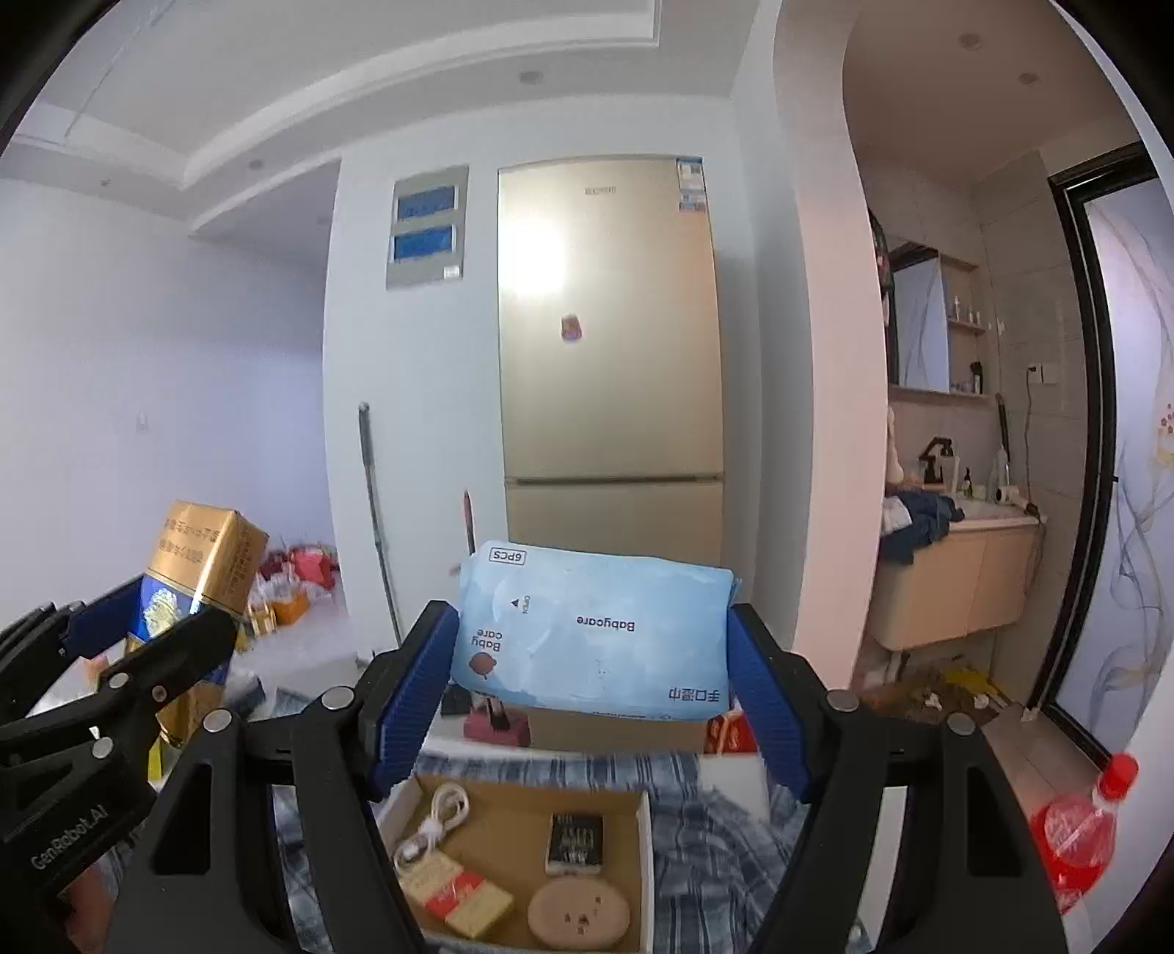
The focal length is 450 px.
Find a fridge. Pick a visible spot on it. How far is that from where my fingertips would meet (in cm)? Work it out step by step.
Where the fingertips would meet: at (589, 614), depth ≈ 12.9 cm
Fridge: at (610, 368), depth ≈ 99.6 cm
Ahead = object depth - fingertip depth = 99.6 - 12.9 = 86.7 cm
Right of the fingertips ≈ 5.4 cm
Down from the fingertips ≈ -31.3 cm
Straight-line distance = √(ahead² + right² + down²) = √(86.7² + 5.4² + (-31.3)²) = 92.3 cm
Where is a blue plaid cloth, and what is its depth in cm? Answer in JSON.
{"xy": [705, 808], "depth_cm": 33.3}
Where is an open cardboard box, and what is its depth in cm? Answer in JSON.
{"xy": [507, 815], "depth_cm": 35.8}
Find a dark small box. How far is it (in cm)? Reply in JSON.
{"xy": [577, 845], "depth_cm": 30.6}
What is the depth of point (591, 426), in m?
1.02
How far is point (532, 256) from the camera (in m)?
0.97
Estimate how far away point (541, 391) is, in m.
1.02
